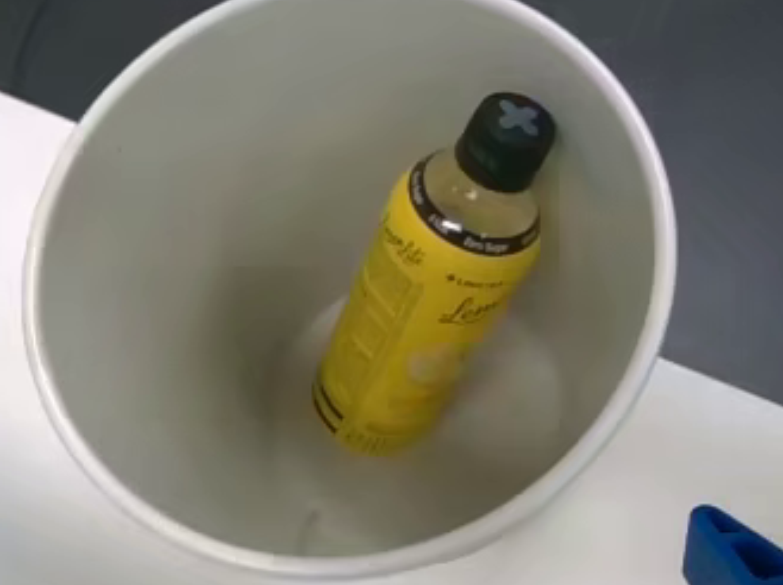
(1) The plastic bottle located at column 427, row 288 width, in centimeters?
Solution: 5.9
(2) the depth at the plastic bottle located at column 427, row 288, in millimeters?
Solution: 364
